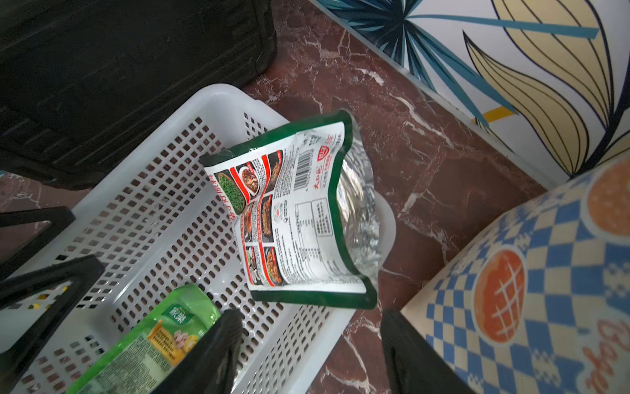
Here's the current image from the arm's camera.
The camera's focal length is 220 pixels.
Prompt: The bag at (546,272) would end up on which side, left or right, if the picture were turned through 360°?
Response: right

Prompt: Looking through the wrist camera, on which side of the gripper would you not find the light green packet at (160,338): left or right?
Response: right

